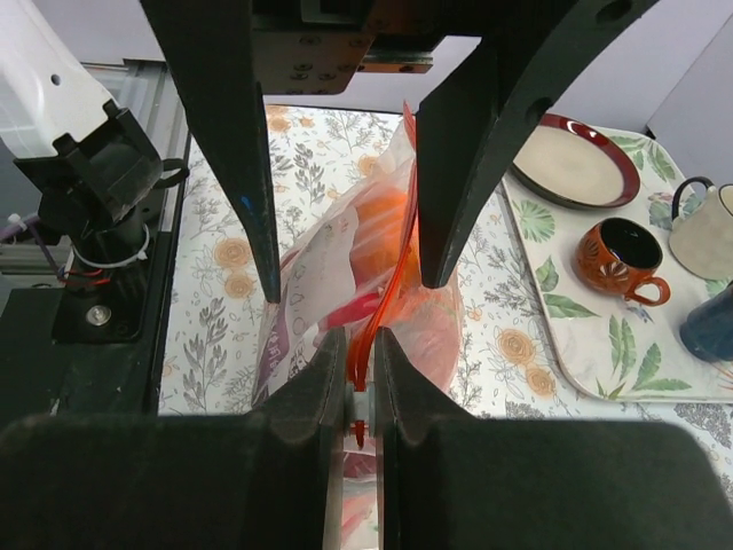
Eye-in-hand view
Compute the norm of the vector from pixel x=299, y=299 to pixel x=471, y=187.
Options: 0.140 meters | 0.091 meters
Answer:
0.091 meters
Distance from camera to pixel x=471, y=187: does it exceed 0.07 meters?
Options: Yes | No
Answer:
Yes
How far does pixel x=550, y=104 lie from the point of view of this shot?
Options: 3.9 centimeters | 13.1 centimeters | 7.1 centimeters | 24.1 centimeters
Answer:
13.1 centimeters
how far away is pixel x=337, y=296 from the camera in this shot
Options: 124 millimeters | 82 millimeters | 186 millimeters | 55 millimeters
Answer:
186 millimeters
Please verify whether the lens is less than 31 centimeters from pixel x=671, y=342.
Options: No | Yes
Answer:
No
